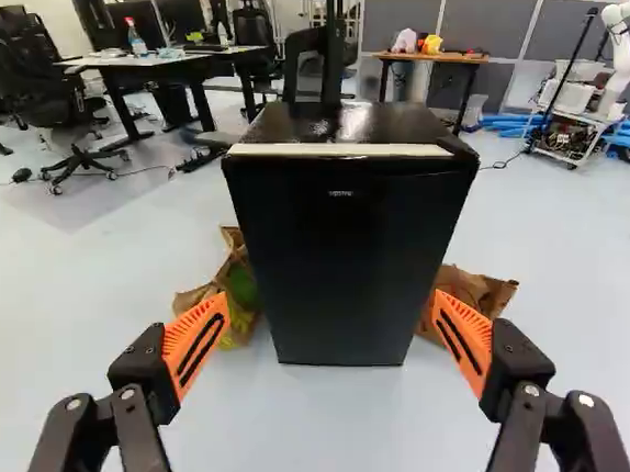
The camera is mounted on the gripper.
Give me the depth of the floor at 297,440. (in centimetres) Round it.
79 cm, roughly.
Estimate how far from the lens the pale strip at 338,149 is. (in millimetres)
Around 498 mm.
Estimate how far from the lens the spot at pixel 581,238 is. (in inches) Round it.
55 in, roughly.
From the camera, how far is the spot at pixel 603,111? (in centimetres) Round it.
184 cm, roughly.
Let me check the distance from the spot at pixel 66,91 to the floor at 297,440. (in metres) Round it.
Roughly 2.37 m.
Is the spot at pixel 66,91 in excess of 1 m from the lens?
yep
